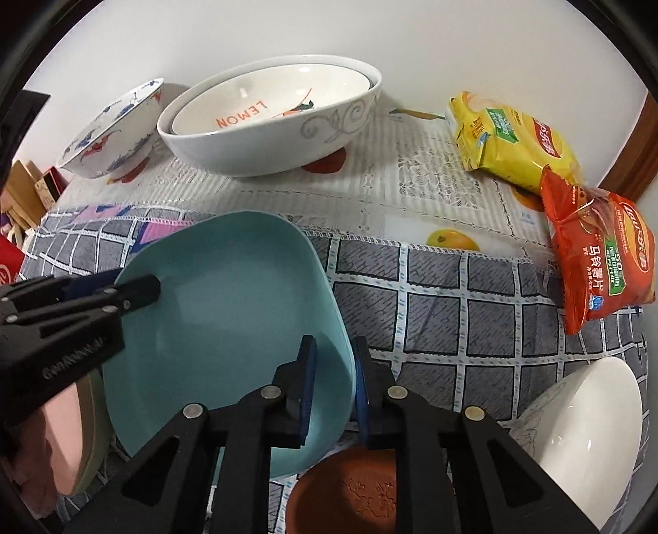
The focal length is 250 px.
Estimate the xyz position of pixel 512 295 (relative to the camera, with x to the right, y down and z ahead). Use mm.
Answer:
(114, 10, 134)

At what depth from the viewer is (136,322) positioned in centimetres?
12.3

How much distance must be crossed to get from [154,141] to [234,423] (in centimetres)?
36.5

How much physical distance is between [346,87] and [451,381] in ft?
0.85

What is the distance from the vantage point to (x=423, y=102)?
0.24m

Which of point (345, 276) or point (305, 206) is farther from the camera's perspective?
point (305, 206)

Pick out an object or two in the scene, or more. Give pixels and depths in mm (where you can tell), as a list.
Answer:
- teal plate (239, 312): 134 mm
- yellow snack bag (510, 144): 152 mm
- large white bowl (263, 140): 129 mm
- brown dish (350, 493): 86 mm
- pink plate (62, 431)
- orange chip bag (601, 263)

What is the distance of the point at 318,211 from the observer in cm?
16.4

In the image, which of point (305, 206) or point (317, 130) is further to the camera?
point (305, 206)

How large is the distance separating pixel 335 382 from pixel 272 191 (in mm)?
142

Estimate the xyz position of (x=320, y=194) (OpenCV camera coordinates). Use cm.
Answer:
(-1.0, -6.2, 17.7)

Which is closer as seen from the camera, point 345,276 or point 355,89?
point 345,276

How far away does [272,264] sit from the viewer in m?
0.14

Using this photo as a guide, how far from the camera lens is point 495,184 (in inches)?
7.50

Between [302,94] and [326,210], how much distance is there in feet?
0.57

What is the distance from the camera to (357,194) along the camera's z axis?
0.18 m

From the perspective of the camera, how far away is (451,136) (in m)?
0.23

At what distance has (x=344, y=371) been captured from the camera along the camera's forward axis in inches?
3.87
